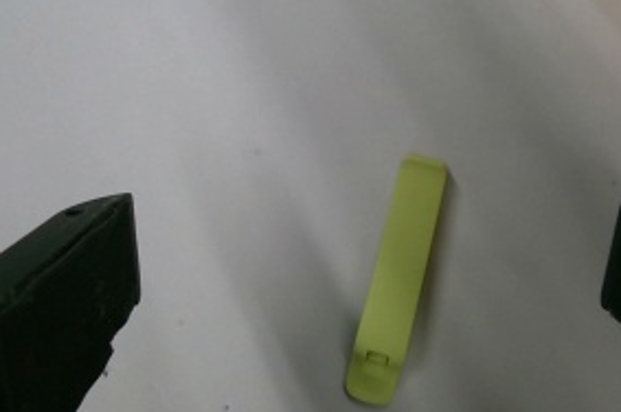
What does the small pale yellow-green strip measure across? (in millimeters) A rough figure will do.
13
Tell me how long the small pale yellow-green strip is, end to end. (in millimeters) A rough figure will do.
67
I'd like the distance from the camera to the small pale yellow-green strip. (in millimeters) A rough figure will do.
124
